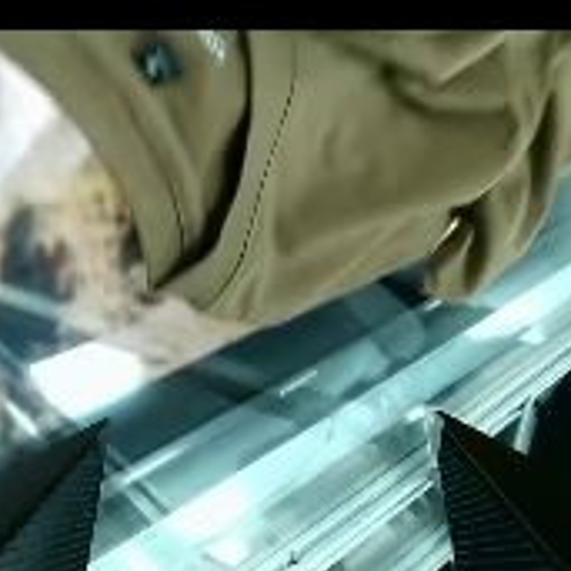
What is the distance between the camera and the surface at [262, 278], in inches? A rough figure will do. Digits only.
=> 14
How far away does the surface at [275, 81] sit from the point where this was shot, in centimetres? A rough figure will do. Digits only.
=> 31
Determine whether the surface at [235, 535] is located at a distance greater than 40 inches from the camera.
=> no
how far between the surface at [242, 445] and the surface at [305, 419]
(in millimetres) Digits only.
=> 49
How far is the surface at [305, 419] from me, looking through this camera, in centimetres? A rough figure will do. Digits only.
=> 45
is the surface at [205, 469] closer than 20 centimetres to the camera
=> no
